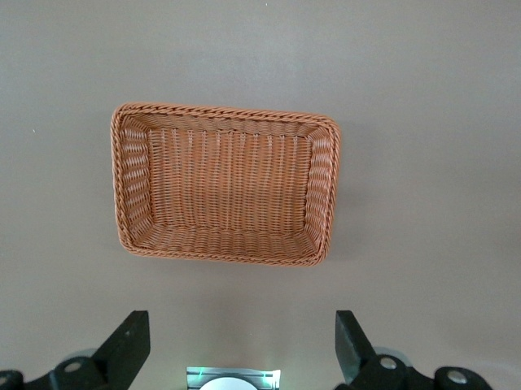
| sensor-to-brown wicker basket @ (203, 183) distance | 22 in |
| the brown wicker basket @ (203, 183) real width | 10 in |
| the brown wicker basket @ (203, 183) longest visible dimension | 14 in |
